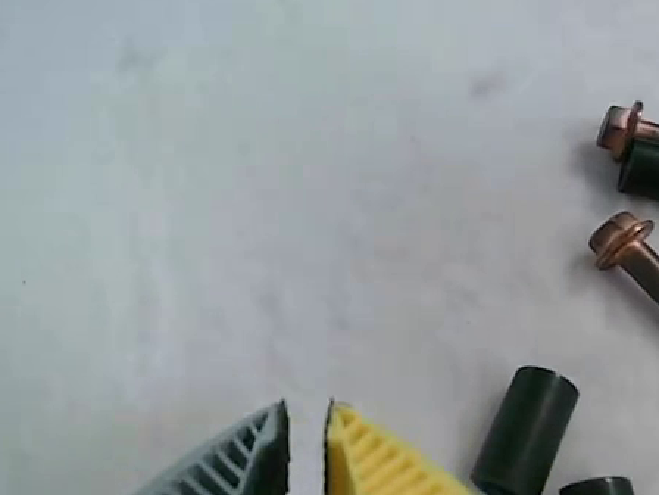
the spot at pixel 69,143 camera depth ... 26.6 centimetres
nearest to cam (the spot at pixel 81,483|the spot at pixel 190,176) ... the spot at pixel 81,483
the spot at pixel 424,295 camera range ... 21.2 centimetres
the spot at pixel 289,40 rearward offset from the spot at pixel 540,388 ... 10.9 centimetres
